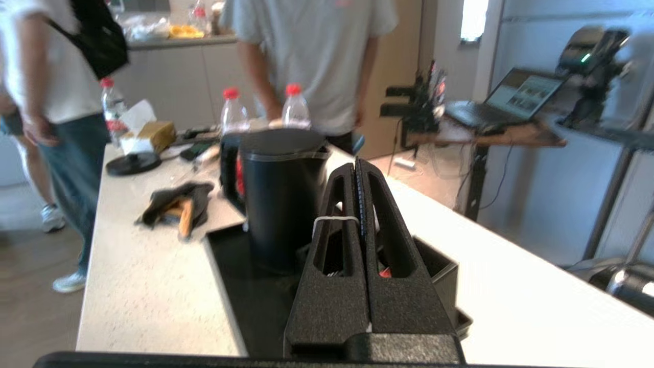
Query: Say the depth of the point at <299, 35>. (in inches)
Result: 38.2 in.
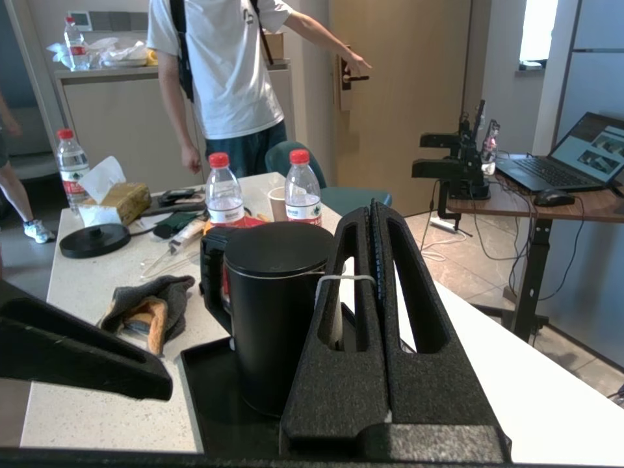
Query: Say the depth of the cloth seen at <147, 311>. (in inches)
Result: 25.5 in.
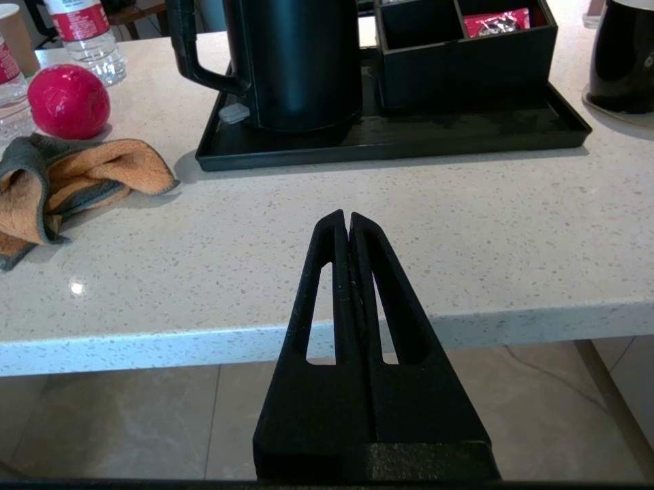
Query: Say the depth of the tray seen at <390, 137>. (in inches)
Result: 17.6 in.
